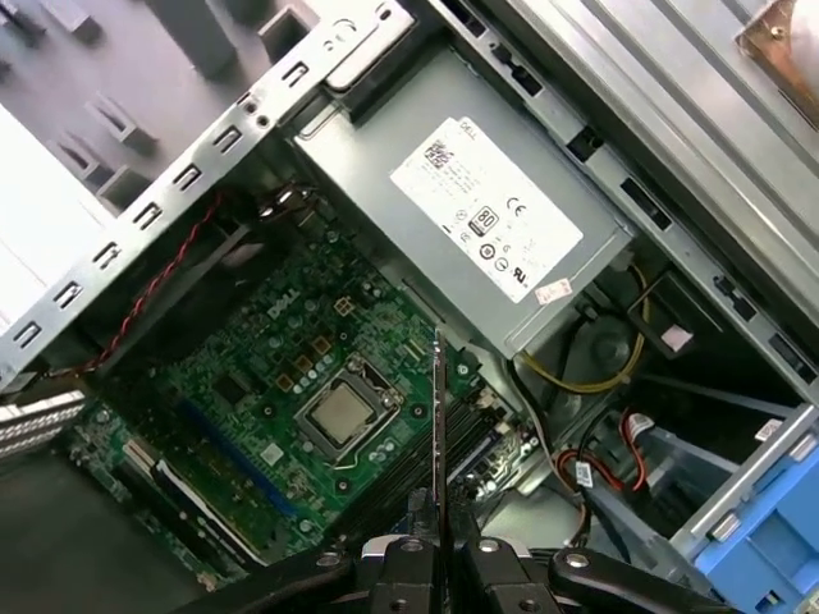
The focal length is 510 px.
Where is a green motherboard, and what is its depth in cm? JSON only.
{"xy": [300, 399], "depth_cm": 35.7}
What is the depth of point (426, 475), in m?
0.357
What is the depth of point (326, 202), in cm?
36.6
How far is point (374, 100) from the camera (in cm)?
21.4
